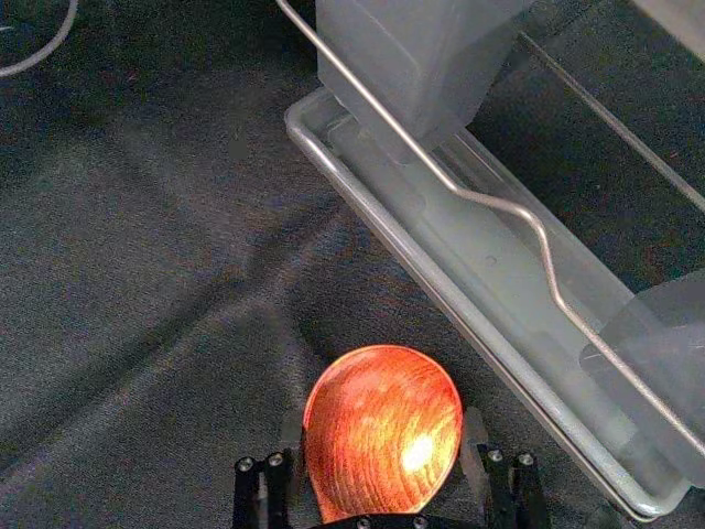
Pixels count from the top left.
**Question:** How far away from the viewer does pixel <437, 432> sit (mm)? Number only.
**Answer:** 166

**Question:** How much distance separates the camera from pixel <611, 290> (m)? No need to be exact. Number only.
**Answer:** 0.21

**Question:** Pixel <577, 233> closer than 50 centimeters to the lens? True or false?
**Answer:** true

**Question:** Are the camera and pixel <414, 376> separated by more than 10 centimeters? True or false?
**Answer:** true

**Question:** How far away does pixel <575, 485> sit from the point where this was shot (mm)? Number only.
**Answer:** 187

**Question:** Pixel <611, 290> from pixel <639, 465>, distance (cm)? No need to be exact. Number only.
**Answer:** 8

